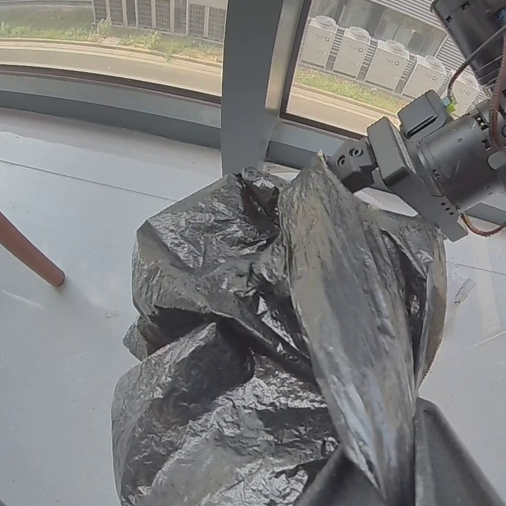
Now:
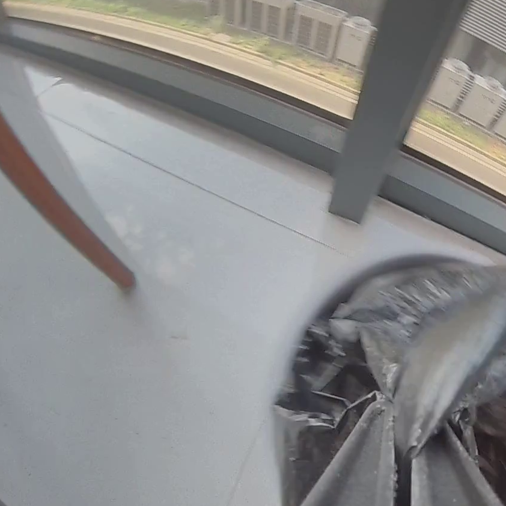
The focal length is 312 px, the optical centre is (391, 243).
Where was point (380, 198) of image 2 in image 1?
[270, 164]
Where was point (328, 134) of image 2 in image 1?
[213, 115]
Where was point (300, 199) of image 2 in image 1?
[198, 178]
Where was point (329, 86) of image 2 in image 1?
[209, 71]
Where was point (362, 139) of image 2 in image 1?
[236, 112]
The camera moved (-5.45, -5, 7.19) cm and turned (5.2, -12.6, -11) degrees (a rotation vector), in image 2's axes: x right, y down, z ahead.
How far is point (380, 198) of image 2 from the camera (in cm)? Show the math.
In image 1: (270, 164)
Lens distortion: too large to triangulate
Estimated depth ≈ 54.6 cm
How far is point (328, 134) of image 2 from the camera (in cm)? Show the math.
In image 1: (213, 115)
Lens distortion: too large to triangulate
Estimated depth ≈ 51.3 cm
